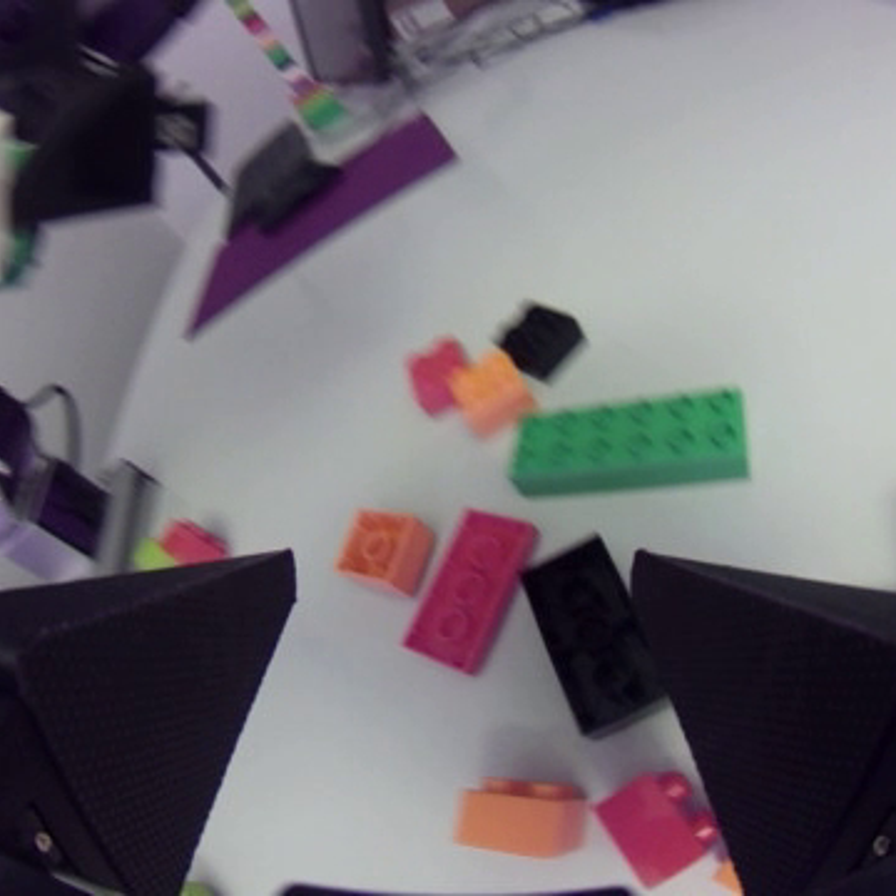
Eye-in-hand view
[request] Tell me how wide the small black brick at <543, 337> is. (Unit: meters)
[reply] 0.035
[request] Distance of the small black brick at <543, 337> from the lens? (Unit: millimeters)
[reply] 269
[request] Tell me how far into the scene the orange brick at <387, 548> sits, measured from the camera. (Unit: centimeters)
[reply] 23.4
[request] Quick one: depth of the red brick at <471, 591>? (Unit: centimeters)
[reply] 21.0
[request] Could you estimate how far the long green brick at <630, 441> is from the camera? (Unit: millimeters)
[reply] 208
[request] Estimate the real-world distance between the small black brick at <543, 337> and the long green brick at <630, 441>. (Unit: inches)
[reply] 3.2
